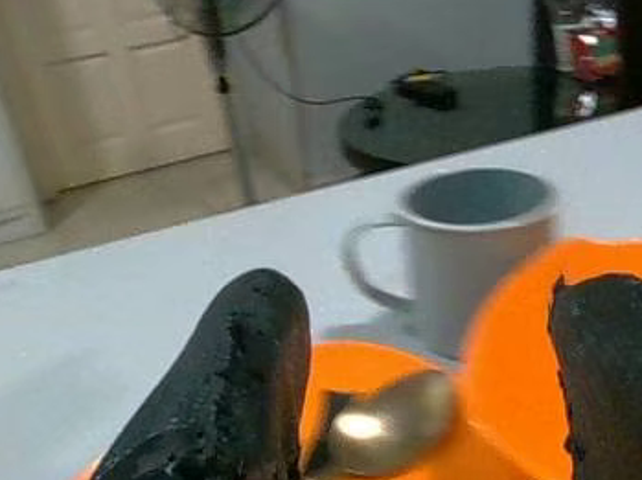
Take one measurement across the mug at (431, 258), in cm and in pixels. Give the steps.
Real span: about 9.7 cm
Edges: (391, 308), (505, 168)
Span in pixels = sqrt((505 - 391)^2 + (308 - 168)^2) = 181 px
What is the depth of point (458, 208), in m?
0.407
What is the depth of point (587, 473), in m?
0.084
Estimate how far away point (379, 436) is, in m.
0.311
